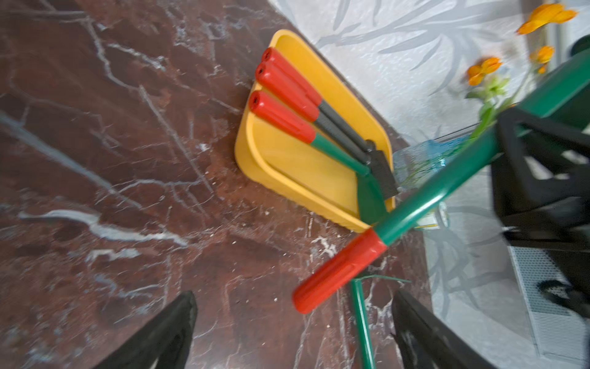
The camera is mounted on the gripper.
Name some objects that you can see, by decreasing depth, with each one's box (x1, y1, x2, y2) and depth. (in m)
clear glass vase: [393, 135, 468, 192], 0.612 m
orange flower: [467, 58, 502, 86], 0.561 m
red-handled garden tool: [262, 47, 398, 198], 0.476 m
red-handled garden tool: [249, 91, 388, 224], 0.453 m
yellow plastic tray: [235, 30, 392, 232], 0.358 m
red-handled garden tool: [255, 62, 371, 166], 0.251 m

